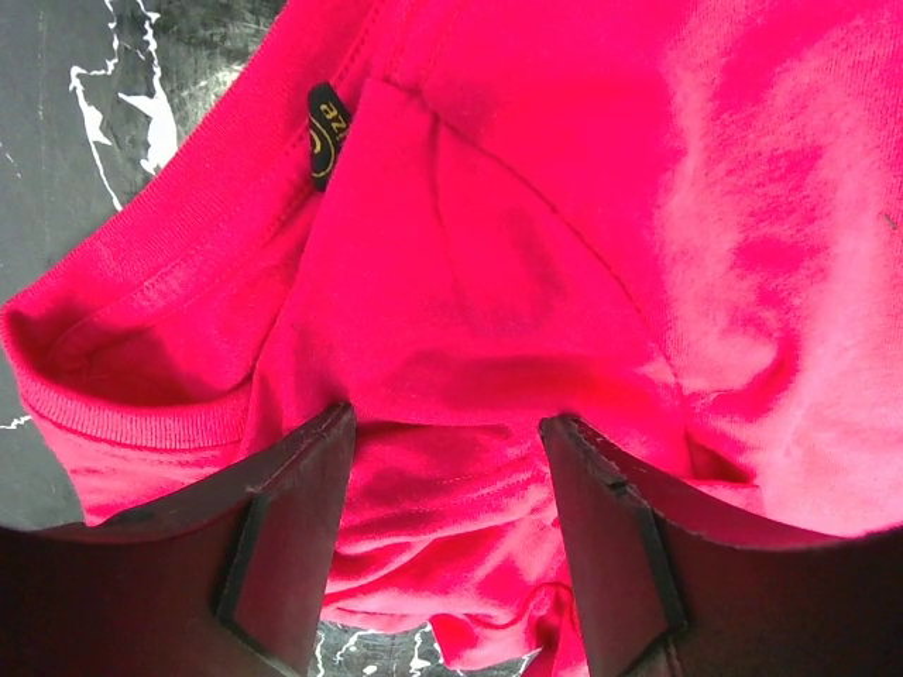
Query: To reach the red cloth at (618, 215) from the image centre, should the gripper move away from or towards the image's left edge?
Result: Away from
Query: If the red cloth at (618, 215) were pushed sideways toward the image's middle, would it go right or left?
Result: Left
